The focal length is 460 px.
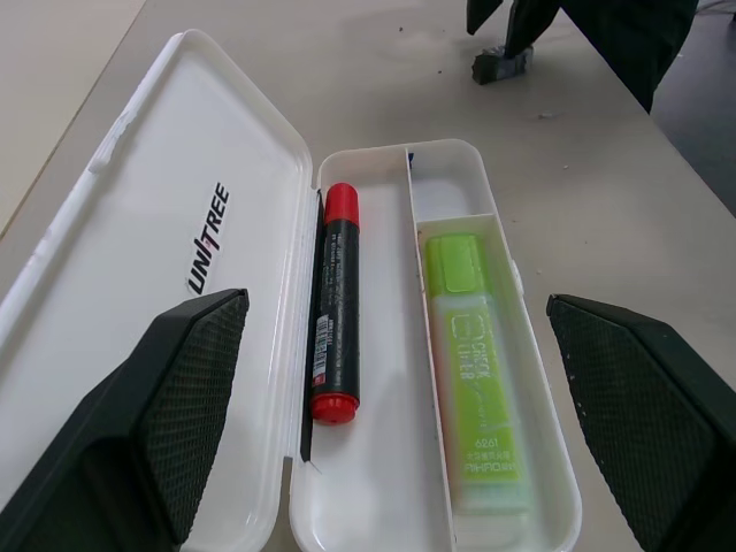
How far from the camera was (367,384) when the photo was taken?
0.181 meters

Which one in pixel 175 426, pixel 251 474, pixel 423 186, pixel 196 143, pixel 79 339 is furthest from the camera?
pixel 423 186

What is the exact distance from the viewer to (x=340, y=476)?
0.524 ft

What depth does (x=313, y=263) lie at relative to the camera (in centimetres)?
20.8

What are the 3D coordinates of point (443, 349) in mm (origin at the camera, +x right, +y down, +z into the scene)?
(30, 28, 178)

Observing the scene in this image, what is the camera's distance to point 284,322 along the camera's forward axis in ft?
0.597

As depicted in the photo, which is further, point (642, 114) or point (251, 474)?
point (642, 114)

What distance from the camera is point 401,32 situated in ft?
1.252

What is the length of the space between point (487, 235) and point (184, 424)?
6.71 inches

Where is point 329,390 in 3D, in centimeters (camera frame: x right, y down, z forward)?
(-1.4, 4.1, 16.4)

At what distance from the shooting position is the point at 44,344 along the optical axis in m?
0.102

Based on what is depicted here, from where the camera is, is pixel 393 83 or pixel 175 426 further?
pixel 393 83

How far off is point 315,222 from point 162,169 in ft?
0.268

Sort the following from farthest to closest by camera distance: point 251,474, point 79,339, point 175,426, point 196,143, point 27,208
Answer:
1. point 27,208
2. point 196,143
3. point 251,474
4. point 79,339
5. point 175,426

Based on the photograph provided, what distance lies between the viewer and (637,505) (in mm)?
71

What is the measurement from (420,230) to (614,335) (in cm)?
14.5

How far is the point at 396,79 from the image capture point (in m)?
0.333

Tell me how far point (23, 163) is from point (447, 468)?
357 millimetres

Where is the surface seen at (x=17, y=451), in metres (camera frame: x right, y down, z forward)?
(-0.070, 0.035, 0.090)

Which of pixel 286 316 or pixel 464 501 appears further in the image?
pixel 286 316

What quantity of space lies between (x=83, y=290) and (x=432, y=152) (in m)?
0.191

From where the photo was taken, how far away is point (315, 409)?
0.164m

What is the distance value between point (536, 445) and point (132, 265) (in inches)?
5.71
